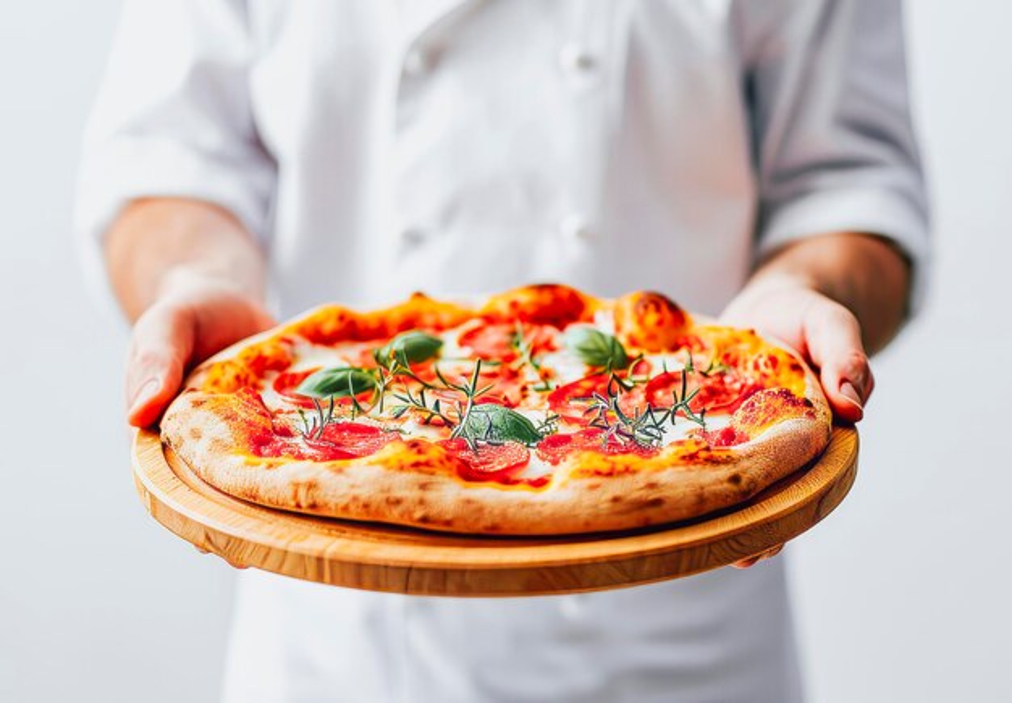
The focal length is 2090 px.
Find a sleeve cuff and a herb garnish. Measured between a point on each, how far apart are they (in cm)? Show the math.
Sleeve cuff: at (160, 180), depth: about 118.9 cm
Herb garnish: at (644, 419), depth: about 89.5 cm
Offset in the image plane: about 28.5 cm
Depth offset = 118.9 - 89.5 = 29.4 cm
Distance = sqrt(offset in the image plane^2 + depth offset^2) = sqrt(28.5^2 + 29.4^2) = 40.9 cm
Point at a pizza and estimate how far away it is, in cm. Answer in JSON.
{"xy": [501, 416], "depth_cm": 88.7}
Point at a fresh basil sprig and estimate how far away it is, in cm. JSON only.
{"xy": [498, 425], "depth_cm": 88.6}
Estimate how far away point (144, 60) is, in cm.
122.5
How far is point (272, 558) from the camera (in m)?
0.806
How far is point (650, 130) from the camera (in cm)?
116.5
